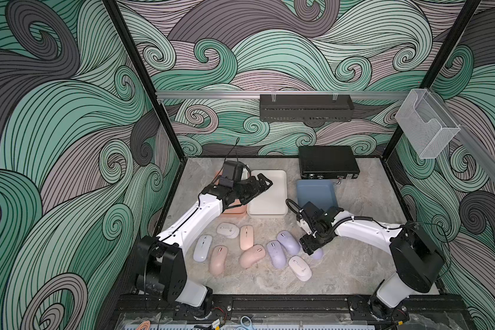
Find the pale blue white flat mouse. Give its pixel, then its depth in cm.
(200, 253), 87.0 cm
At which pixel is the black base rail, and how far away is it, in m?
(287, 307), 0.764 m
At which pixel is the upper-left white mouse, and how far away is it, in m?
(231, 230), 0.915 m
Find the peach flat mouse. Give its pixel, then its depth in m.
(246, 231), 0.919 m
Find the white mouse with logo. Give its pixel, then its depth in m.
(298, 266), 0.820 m
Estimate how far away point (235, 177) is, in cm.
67.1
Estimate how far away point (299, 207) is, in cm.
72.5
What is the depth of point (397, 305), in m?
0.61
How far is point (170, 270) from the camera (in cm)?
42.0
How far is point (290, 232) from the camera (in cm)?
94.4
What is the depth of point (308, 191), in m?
1.08
